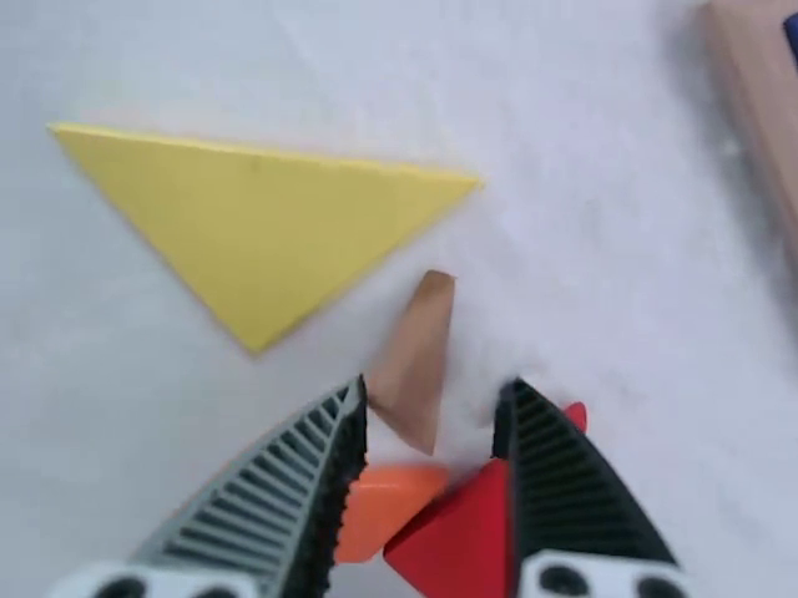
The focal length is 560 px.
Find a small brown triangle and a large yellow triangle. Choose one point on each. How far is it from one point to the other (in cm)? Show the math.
Small brown triangle: pixel (412, 354), depth ≈ 12.8 cm
Large yellow triangle: pixel (267, 231), depth ≈ 13.1 cm
Offset across the image ≈ 4.4 cm
Depth offset = 13.1 − 12.8 = 0.3 cm
Total distance = √(offset across the image² + depth offset²) = √(4.4² + 0.3²) = 4.4 cm
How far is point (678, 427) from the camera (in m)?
0.138
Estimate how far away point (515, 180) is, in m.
0.125
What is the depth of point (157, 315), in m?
0.149
